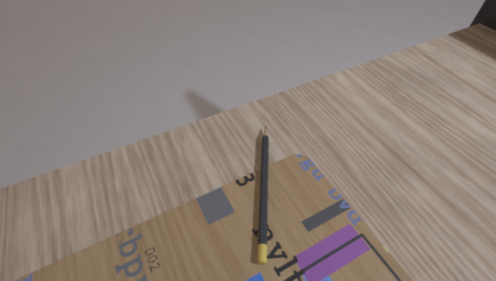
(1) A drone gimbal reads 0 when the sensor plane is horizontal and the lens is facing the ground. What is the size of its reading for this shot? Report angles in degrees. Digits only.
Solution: 41
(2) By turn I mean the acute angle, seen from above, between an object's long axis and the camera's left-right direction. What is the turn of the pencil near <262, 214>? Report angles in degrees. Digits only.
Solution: 87
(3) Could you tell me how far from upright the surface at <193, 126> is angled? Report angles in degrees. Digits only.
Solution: 90
